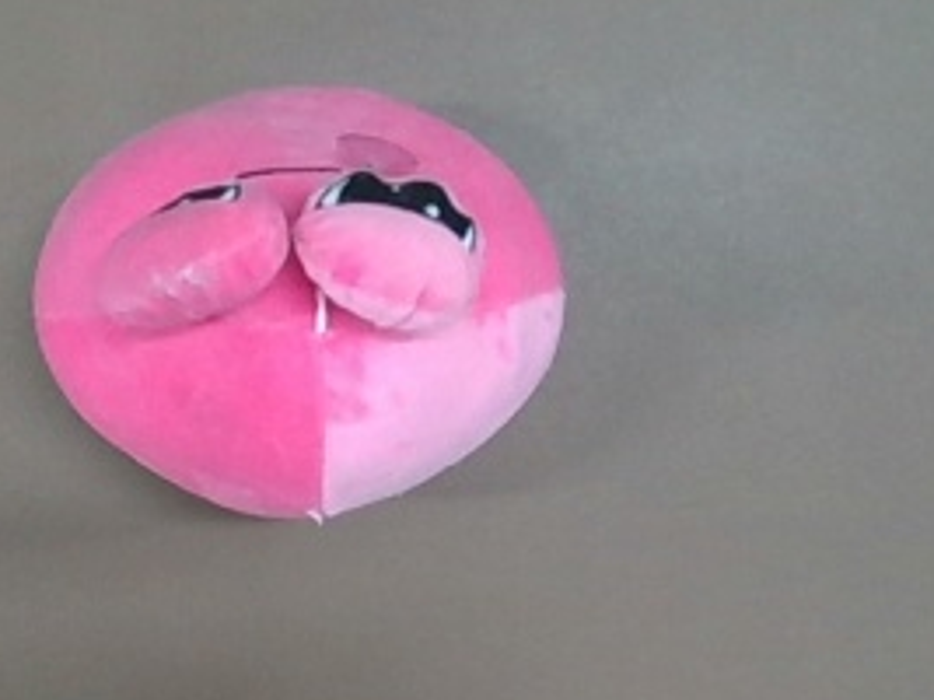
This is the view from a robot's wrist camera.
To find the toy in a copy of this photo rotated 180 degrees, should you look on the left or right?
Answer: Right
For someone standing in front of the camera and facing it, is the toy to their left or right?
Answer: Right
